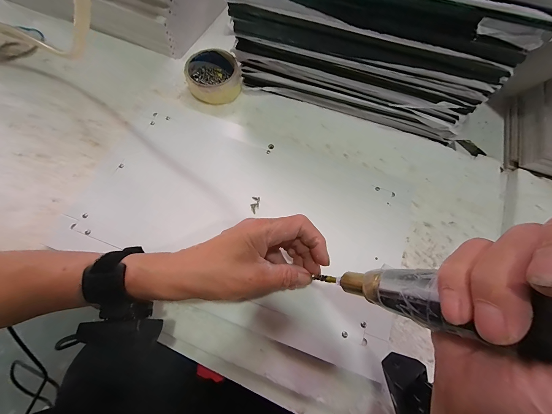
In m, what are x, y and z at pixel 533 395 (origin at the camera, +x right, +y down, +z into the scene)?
(0.095, 0.069, 0.091)

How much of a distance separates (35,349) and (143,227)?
0.302m

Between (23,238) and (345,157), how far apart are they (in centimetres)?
45.3

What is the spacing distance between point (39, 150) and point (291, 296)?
1.395 feet

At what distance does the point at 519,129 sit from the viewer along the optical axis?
41.1 cm

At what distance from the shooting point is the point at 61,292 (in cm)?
22.7

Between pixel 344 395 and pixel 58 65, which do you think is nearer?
pixel 344 395

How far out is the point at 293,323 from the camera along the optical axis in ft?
0.894

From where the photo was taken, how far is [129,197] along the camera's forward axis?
1.125 feet

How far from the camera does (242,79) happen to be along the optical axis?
0.428 metres

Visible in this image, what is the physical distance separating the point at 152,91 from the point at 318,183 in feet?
1.069

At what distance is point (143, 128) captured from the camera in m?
0.370

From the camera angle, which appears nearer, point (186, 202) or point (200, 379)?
point (186, 202)

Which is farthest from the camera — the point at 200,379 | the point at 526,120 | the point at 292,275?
the point at 200,379

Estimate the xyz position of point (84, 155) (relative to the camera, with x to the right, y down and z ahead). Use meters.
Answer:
(-0.287, -0.077, 0.368)

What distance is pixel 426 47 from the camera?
0.294 m

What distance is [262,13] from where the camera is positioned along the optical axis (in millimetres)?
315

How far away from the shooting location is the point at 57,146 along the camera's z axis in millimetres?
372

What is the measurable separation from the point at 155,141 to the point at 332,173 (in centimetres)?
26.8

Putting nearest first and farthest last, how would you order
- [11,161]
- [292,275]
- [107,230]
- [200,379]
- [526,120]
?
[292,275] < [107,230] < [11,161] < [526,120] < [200,379]

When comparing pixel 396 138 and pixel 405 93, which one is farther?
pixel 396 138

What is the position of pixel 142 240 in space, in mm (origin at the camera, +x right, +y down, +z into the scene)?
(-186, 47, 341)

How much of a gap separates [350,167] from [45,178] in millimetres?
442
